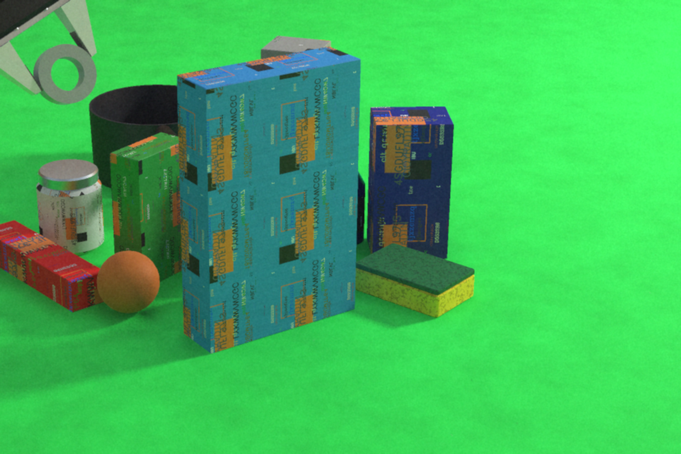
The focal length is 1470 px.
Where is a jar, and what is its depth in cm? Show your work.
Pixel: (71, 205)
Edge pixels: (37, 209), (101, 205)
Apparent size = sqrt((101 - 37)**2 + (209 - 205)**2) = 64 px
Real size ~ 7.3 cm
Distance from the camera = focal length * real size / apparent size = 1470 * 7.3 / 64 = 167.7 cm
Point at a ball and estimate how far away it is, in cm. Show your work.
Pixel: (128, 281)
Edge pixels: (97, 281), (159, 281)
Apparent size = 159 - 97 = 62 px
Real size ~ 6.5 cm
Distance from the camera = focal length * real size / apparent size = 1470 * 6.5 / 62 = 154.1 cm
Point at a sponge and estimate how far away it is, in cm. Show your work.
Pixel: (414, 279)
Edge pixels: (357, 261), (468, 297)
Apparent size = sqrt((468 - 357)**2 + (297 - 261)**2) = 117 px
Real size ~ 12.9 cm
Distance from the camera = focal length * real size / apparent size = 1470 * 12.9 / 117 = 162.1 cm
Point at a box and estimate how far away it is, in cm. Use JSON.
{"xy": [148, 201], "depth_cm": 160.2}
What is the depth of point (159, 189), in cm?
161.3
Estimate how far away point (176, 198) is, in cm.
164.3
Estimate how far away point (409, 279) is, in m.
1.594
